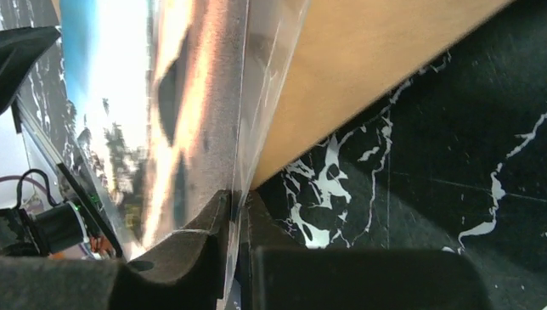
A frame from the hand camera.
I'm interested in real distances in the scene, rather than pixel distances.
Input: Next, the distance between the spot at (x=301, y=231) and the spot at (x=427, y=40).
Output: 0.126 m
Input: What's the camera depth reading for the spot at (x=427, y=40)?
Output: 0.110 m
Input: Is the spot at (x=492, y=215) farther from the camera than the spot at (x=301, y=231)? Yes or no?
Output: no
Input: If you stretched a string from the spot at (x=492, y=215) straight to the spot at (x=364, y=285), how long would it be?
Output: 0.123 m
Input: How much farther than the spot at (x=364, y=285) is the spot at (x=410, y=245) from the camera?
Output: 0.128 m
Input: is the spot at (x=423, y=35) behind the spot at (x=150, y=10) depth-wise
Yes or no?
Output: no
